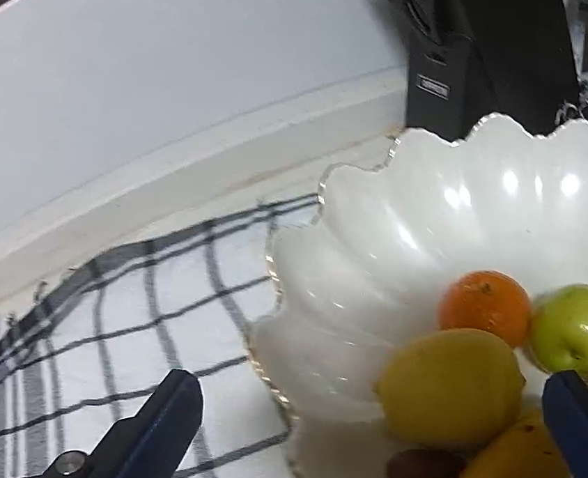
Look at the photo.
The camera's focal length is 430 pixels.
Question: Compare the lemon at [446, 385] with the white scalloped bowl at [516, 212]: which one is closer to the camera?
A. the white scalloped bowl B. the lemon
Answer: B.

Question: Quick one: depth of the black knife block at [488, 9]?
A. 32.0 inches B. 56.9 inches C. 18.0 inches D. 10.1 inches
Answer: D.

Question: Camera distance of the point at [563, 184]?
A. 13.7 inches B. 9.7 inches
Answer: B.

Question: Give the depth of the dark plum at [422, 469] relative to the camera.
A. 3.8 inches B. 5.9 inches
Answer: B.

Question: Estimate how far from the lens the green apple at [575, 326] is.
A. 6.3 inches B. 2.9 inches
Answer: A.

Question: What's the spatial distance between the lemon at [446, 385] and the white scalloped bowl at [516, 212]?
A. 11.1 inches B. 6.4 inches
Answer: B.

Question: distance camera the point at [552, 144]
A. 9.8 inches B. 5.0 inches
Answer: A.

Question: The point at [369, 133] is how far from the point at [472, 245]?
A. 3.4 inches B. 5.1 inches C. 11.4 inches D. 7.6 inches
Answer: D.

